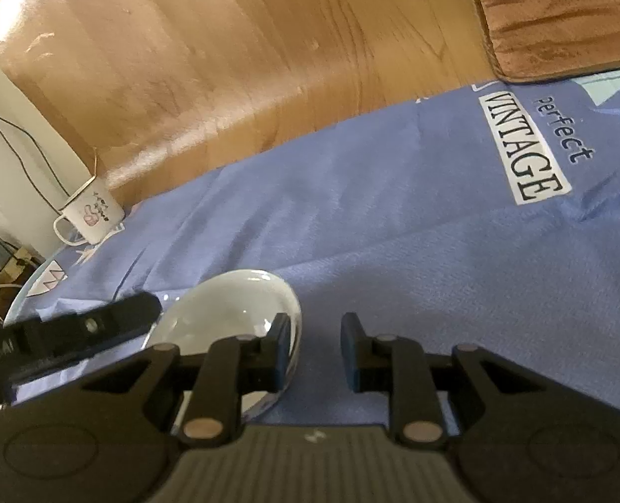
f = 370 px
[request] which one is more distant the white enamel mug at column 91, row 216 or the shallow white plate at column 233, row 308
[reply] the white enamel mug
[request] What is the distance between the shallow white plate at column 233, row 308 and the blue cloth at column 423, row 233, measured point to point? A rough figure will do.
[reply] around 111 mm
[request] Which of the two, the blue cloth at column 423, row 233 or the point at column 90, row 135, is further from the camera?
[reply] the point at column 90, row 135
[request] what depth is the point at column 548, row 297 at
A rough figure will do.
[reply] around 138 mm
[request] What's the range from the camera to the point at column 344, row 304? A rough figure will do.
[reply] around 199 mm
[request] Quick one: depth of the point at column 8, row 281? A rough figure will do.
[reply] around 594 mm
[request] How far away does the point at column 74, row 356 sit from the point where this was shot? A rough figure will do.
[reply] around 124 mm
